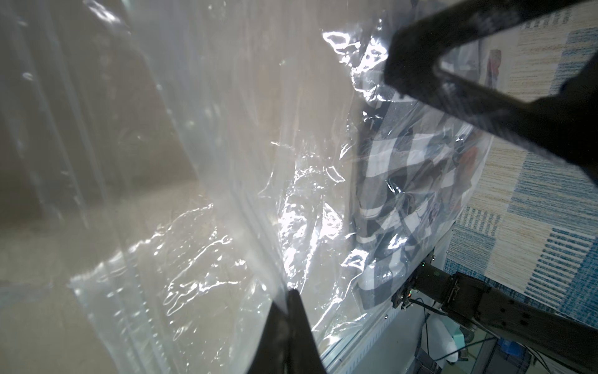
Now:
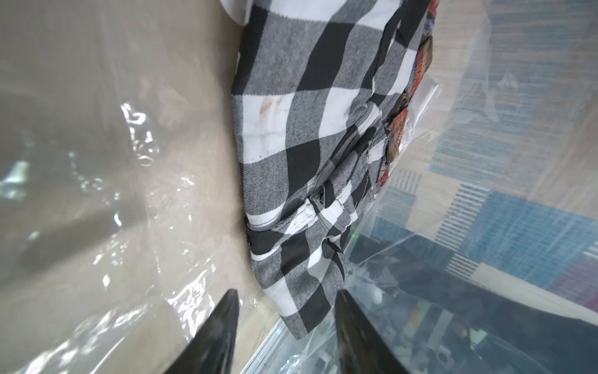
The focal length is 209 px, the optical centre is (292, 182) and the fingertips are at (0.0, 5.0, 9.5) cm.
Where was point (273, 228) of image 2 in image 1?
[376, 220]
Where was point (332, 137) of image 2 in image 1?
[415, 165]
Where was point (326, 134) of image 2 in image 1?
[411, 164]
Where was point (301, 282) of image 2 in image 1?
[382, 271]
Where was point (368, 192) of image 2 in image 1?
[441, 212]
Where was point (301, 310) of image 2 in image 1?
[376, 289]
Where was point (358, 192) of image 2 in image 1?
[433, 210]
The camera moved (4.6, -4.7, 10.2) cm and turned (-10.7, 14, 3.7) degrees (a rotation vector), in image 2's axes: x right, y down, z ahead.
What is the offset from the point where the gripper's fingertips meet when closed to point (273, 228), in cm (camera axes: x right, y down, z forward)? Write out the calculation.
In image 1: (376, 220)
Lens distortion: small
Corrected for the turn = (376, 220) rotated by (10.7, -14, -3.7) degrees = (321, 176)
Disparity in y = 176 - 228 = -52 px
Pixels from centre = 176 - 182 = -6 px
Depth = (focal length * move down - pixels from centre * move ahead) / disparity = (209 * (-4.7) - (-6) * 10.2) / (-52) = (-982.3 - (-61.2)) / (-52) = -921.1 / (-52) = 17.7 cm
Right of the camera ~ -1.6 cm
Down from the camera ~ 3.6 cm
Offset = (right, down, depth) - fingertips = (-1.6, 3.6, 17.7) - (0.0, 5.0, 9.5) = (-1.6, -1.4, 8.2) cm
Would closing now pinch that exact spot? no
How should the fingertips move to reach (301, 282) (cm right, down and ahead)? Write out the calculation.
In image 1: (382, 271)
Lens distortion: small
Corrected for the turn = (382, 271) rotated by (10.7, -14, -3.7) degrees = (327, 220)
Disparity in y = 220 - 282 = -62 px
Pixels from centre = 220 - 182 = 38 px
Depth = (focal length * move down - pixels from centre * move ahead) / disparity = (209 * (-4.7) - 38 * 10.2) / (-62) = (-982.3 - 387.6) / (-62) = -1369.9 / (-62) = 22.1 cm
Right of the camera ~ 0.9 cm
Down from the camera ~ 9.9 cm
Offset = (right, down, depth) - fingertips = (0.9, 9.9, 22.1) - (0.0, 5.0, 9.5) = (0.9, 4.9, 12.6) cm
Would closing now pinch that exact spot? no
